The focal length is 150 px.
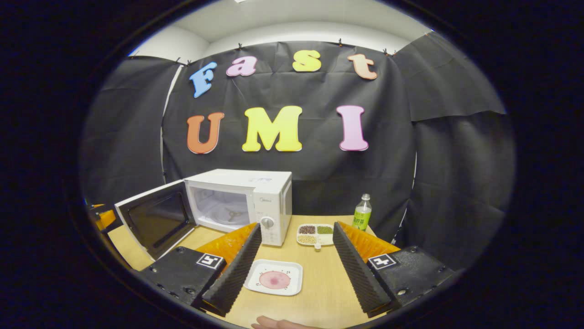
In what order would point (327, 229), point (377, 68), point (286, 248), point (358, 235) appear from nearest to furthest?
point (358, 235) < point (286, 248) < point (327, 229) < point (377, 68)

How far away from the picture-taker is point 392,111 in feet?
2.264

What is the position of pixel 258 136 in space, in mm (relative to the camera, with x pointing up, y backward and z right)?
(202, -832, -202)

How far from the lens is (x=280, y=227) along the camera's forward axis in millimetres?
441

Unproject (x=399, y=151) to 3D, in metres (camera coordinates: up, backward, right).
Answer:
(0.109, -0.706, 0.643)

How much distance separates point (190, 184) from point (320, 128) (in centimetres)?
71.6

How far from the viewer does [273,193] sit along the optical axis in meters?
0.417

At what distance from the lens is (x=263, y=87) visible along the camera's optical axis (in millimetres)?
775

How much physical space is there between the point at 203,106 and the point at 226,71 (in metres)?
0.327

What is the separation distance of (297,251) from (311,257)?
0.060m

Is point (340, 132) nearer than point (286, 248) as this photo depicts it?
No

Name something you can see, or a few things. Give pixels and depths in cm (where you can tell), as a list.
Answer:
- white square plate (292, 267): 34.5 cm
- open door (155, 221)
- microwave (246, 201)
- wooden table (319, 292)
- pink round slice (274, 279)
- green bottle (362, 212): 47.0 cm

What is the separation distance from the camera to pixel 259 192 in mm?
420

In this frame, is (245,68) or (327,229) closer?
(327,229)

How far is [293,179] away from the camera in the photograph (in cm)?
81.9

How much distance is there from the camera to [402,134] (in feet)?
2.261

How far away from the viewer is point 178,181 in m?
0.449

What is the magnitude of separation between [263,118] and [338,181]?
604 millimetres
